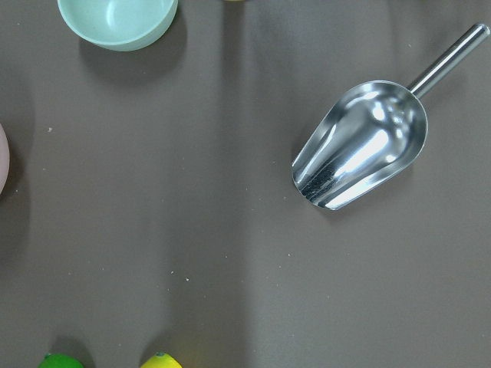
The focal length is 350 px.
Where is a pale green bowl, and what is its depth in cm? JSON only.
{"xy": [115, 24], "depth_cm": 42.5}
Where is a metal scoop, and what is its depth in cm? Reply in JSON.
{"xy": [370, 136], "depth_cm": 37.7}
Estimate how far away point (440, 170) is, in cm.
38.9
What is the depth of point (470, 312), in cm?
37.3
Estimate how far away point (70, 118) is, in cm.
43.0
